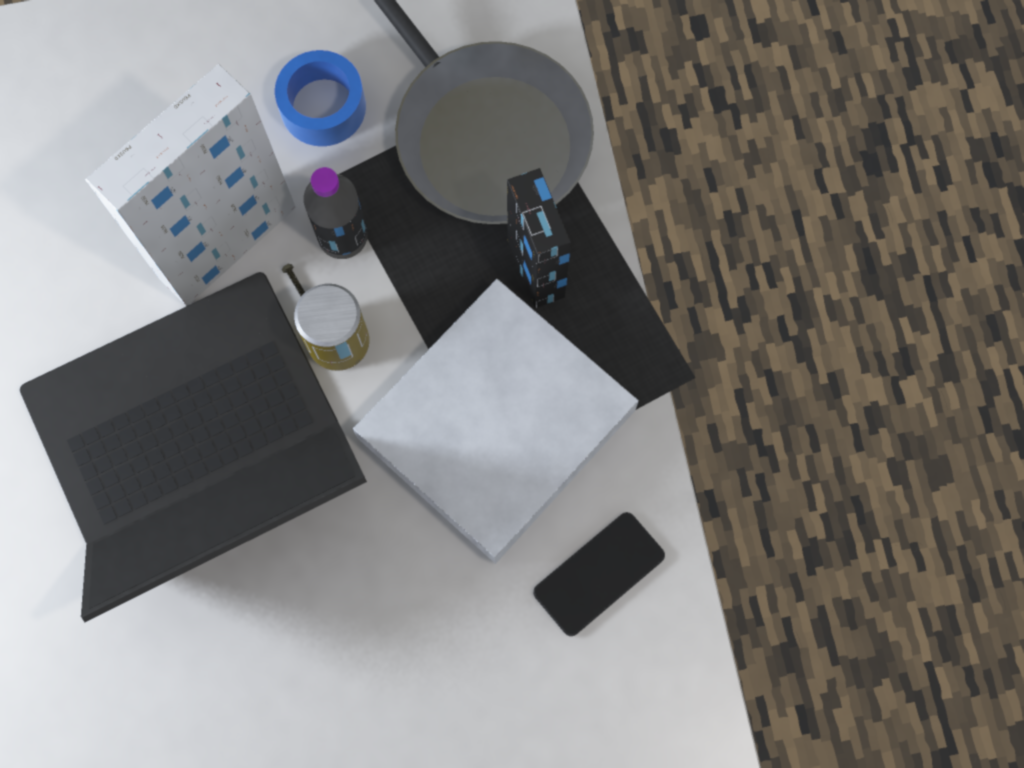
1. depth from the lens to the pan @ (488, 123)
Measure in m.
1.74
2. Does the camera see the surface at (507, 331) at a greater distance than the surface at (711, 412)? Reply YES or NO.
NO
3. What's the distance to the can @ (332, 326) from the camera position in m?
1.56
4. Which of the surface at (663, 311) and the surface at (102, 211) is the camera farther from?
surface at (663, 311)
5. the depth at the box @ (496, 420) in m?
1.59
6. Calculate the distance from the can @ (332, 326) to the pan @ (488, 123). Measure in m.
0.36
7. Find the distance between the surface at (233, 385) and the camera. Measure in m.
1.64
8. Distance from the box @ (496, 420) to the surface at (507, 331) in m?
0.11
